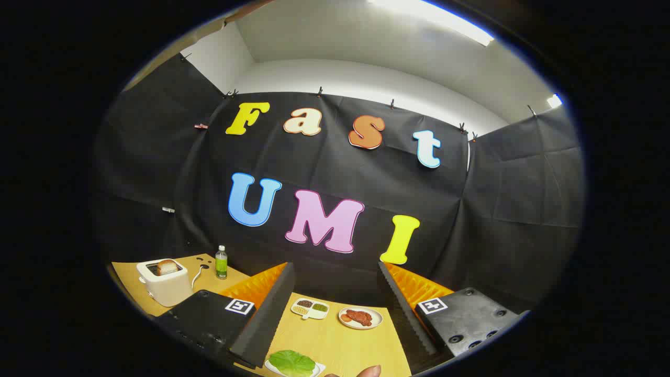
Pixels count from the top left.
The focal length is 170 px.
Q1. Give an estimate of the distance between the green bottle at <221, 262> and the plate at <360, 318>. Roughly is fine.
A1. ~0.70 meters

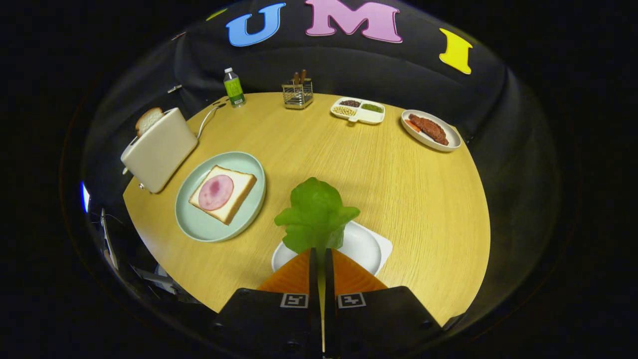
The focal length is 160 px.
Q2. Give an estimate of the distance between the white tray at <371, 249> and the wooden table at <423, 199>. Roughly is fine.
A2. ~0.15 meters

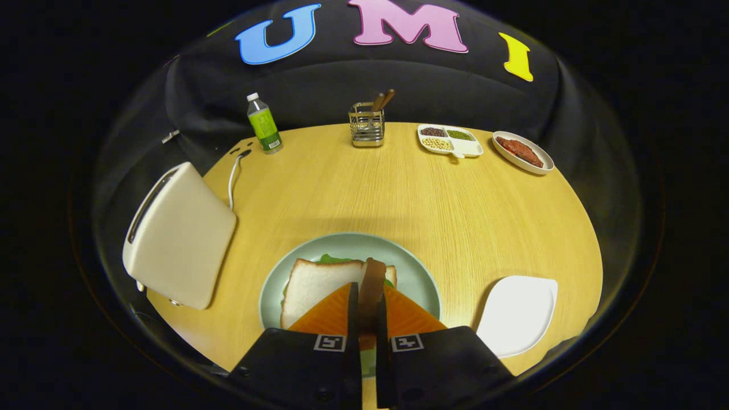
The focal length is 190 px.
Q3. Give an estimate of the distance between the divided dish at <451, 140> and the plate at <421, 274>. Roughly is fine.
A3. ~0.37 meters

